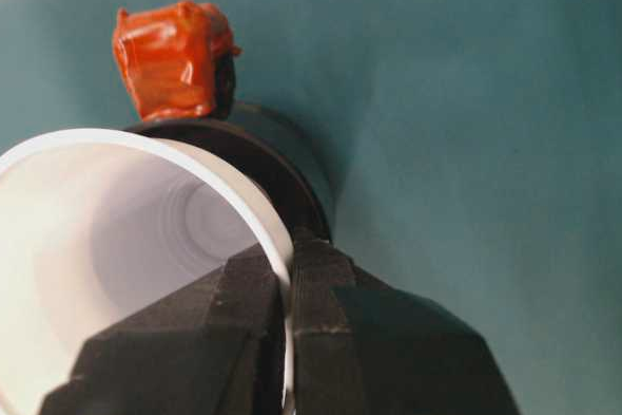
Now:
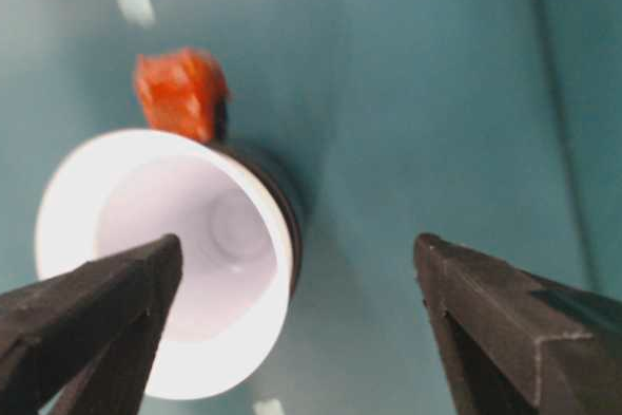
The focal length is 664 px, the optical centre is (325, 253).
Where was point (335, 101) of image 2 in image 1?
[372, 54]
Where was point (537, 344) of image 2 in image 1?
on the gripper
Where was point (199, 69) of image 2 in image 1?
[196, 24]
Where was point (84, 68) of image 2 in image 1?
[57, 13]
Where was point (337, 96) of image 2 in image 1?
[375, 47]
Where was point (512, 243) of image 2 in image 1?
[585, 227]
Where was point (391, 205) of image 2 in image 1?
[439, 182]
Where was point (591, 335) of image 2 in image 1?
on the gripper
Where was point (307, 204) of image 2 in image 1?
[336, 180]
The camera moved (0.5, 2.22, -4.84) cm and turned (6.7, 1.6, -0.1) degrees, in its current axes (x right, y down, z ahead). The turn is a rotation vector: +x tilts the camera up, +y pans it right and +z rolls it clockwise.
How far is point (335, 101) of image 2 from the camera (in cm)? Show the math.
In image 1: (372, 54)
Lens distortion: small
Without the rotation = (372, 54) rotated by (-6.7, -1.6, 0.1) degrees = (353, 136)
Disparity in y = 136 − 101 = 35 px
Pixels from centre = 136 − 253 = -117 px
Depth = (focal length × move down − pixels from centre × move ahead) / disparity = (664 × 2.22 − (-117) × (-4.84)) / 35 = (1474.08 − 566.28) / 35 = 907.8 / 35 = 25.9 cm
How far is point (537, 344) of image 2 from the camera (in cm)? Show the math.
In image 1: it moves with the camera, so can't triangulate
Depth by eye ≈ 6.9 cm
